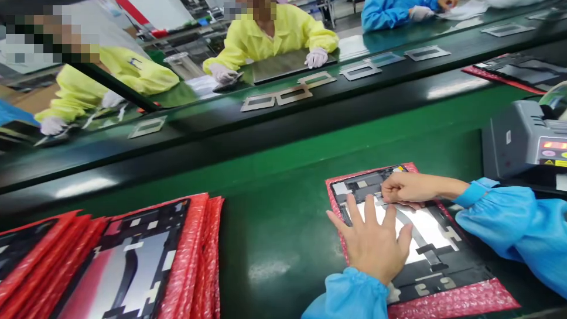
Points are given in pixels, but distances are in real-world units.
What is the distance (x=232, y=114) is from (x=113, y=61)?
0.710 meters

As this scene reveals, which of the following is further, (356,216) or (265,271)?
(265,271)

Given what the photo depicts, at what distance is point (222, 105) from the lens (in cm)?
94.7

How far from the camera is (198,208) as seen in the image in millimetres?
387

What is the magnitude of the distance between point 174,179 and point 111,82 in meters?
0.625

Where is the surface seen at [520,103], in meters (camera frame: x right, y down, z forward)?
(0.372, -0.119, 0.204)

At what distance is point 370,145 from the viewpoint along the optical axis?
406 mm

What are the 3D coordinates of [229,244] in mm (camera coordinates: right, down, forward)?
(-97, 216, 394)

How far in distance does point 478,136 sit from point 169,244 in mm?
633

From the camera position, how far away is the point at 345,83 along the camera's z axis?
2.112 ft

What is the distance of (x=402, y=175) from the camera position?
253 mm

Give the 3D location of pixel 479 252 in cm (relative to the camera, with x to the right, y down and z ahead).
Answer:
(27.5, 17.6, 19.8)

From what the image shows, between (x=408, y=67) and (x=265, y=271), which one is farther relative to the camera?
(x=408, y=67)

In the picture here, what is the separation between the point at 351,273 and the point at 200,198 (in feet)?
1.044

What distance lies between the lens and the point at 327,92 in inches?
25.35

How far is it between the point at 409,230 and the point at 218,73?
3.466 ft

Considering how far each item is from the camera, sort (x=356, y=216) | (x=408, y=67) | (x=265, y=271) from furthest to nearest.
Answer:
1. (x=408, y=67)
2. (x=265, y=271)
3. (x=356, y=216)

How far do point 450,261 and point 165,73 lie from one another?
4.837ft

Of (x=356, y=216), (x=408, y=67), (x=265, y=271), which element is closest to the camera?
(x=356, y=216)

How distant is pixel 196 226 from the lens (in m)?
0.361

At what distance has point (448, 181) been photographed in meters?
0.205

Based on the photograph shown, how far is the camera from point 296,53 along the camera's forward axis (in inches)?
41.40
